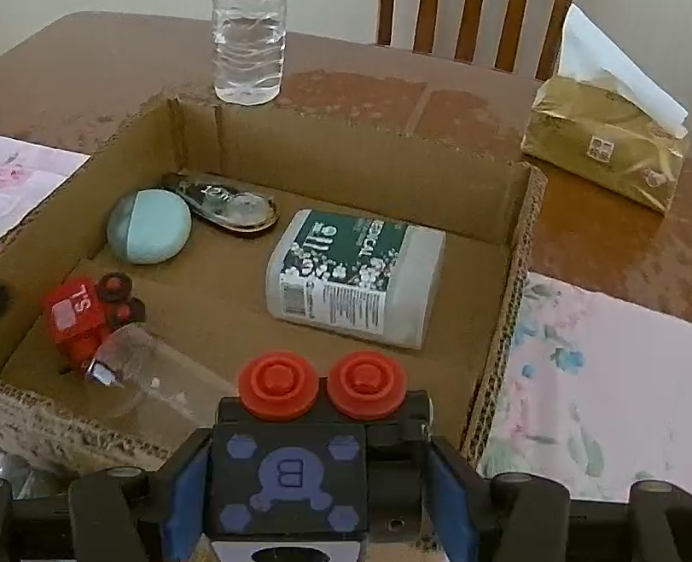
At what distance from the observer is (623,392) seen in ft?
1.112

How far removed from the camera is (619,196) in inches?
19.04

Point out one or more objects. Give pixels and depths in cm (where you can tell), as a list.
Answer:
- red toy block (82, 316): 29.9 cm
- tissue pack (603, 141): 46.2 cm
- open cardboard box (513, 260)

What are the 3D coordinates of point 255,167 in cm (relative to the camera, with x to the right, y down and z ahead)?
(-6.2, -7.8, 42.8)

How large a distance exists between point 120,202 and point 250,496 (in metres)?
0.305

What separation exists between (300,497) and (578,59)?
45.4cm

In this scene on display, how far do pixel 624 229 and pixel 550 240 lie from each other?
69 mm

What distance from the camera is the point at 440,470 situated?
0.116 m

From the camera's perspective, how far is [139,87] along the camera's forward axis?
1.854 ft

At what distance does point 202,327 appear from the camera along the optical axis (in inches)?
13.39

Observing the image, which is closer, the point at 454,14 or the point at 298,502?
the point at 298,502

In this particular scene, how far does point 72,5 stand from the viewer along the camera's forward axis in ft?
4.785

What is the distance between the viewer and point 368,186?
1.347 ft

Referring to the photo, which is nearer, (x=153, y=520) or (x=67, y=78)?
(x=153, y=520)

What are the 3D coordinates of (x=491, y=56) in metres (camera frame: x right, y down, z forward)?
(0.293, -0.449, 1.193)

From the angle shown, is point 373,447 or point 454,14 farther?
point 454,14

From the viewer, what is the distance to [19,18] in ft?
5.032

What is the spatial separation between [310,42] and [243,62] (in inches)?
6.14
